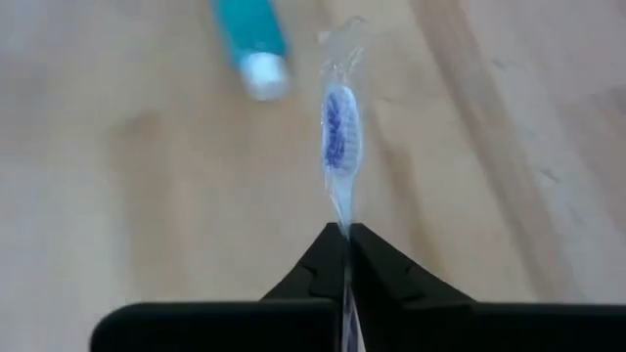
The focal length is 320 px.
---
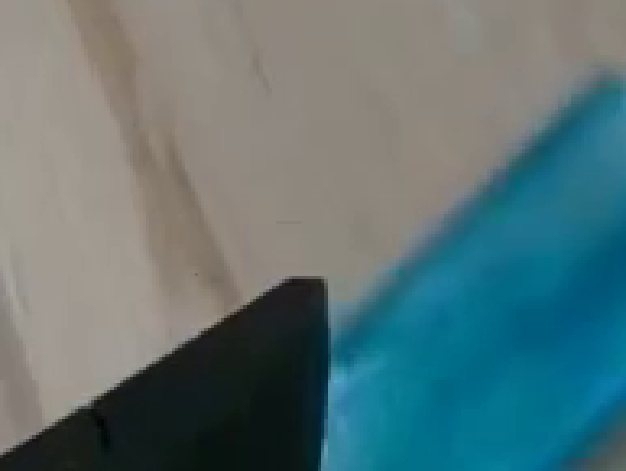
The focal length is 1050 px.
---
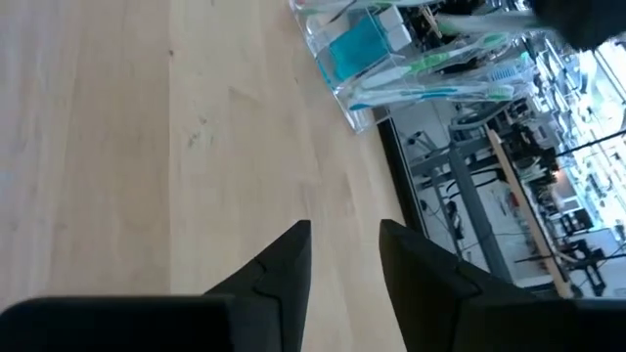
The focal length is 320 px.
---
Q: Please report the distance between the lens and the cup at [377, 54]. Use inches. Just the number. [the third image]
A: 13.9
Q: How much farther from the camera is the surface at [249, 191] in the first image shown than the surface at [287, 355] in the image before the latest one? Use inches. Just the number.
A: 4.1
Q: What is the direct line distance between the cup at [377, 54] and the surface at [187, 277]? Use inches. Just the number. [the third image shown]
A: 11.9
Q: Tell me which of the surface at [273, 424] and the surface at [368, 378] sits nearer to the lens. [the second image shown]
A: surface at [273, 424]
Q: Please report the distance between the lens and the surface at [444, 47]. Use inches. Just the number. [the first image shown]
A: 7.0
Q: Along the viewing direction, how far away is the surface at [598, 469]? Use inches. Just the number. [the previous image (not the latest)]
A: 5.6
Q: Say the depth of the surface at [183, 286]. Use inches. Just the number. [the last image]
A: 6.1
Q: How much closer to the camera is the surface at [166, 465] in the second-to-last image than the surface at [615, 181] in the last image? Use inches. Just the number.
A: 132.9
